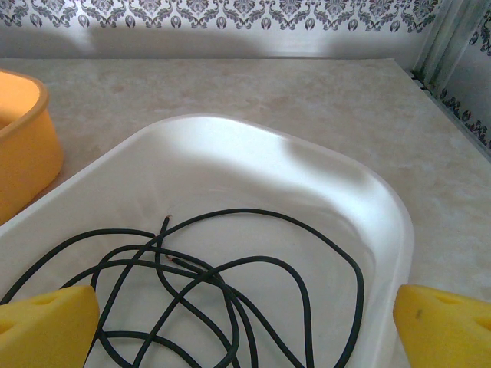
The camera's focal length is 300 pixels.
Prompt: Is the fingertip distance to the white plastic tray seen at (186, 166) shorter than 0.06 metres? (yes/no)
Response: No

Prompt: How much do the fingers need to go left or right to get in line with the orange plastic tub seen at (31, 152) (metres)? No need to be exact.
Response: 0.15 metres left

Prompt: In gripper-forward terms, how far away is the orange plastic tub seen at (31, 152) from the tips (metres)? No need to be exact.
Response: 0.13 metres

